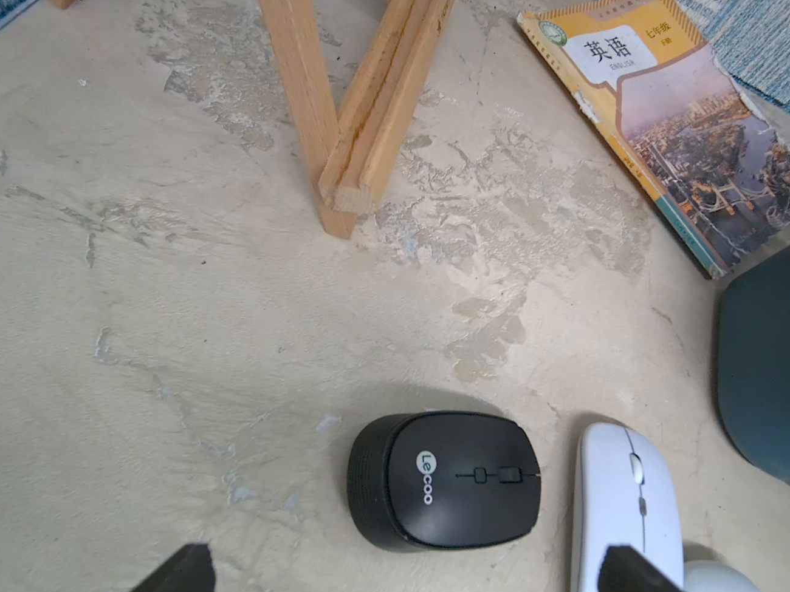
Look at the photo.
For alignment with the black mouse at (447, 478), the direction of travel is right.
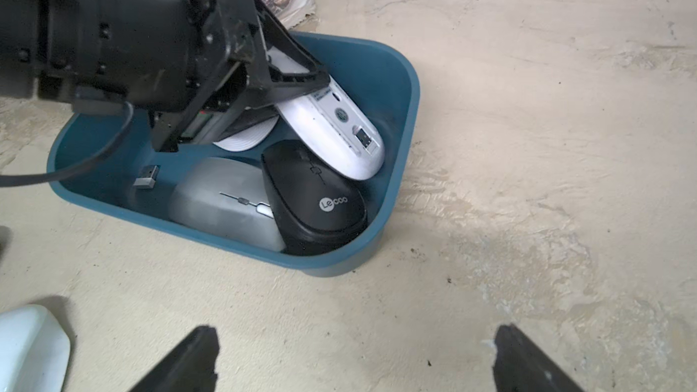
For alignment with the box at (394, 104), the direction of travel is right.
